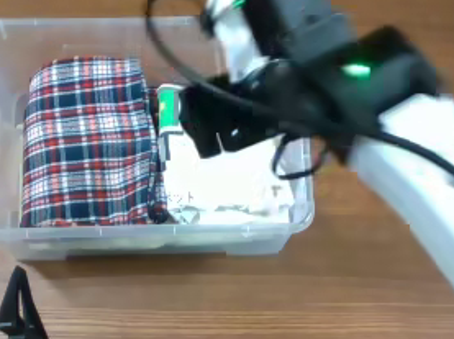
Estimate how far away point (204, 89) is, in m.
0.635
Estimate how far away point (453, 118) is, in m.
0.463
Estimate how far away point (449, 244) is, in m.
0.455
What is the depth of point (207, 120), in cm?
64.8
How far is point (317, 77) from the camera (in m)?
0.482
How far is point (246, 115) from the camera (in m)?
0.635
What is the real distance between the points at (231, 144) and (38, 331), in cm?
26.3
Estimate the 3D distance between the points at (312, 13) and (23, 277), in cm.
38.5
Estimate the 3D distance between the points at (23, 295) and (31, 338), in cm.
5.2
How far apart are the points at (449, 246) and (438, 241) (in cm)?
1.1
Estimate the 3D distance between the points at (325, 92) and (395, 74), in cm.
4.5
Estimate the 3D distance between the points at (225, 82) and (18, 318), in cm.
28.3
